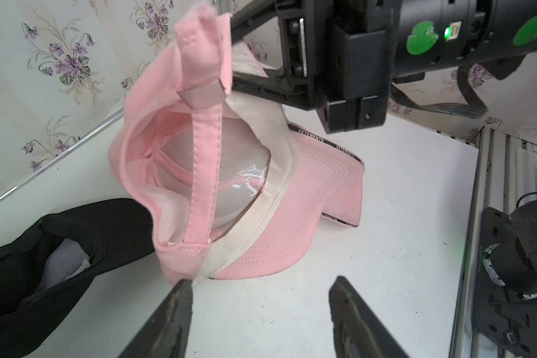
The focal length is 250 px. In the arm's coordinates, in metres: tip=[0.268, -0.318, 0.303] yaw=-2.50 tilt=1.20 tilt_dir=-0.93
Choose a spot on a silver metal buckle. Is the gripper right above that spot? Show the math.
Silver metal buckle: pixel (202, 95)
Going straight down, the gripper lands at: (263, 356)
Gap right in the picture ≈ -0.028 m
Gap up in the picture ≈ 0.063 m
Picture right, in the arm's axes = (cos(yaw), sin(yaw)) = (cos(-2.50), sin(-2.50)) = (-0.801, -0.598)
Picture up, in the arm's axes = (-sin(yaw), cos(yaw)) = (0.598, -0.801)
Move = gap right × picture right + gap up × picture up = -0.028 × (-0.801, -0.598) + 0.063 × (0.598, -0.801) = (0.060, -0.034) m
New position = tip + move = (0.268, -0.318) + (0.060, -0.034) = (0.328, -0.352) m
Length of the move = √(0.060² + (-0.034)²) = 0.069 m
Lined up (within 0.02 m)? 0.069 ≥ 0.02, so no
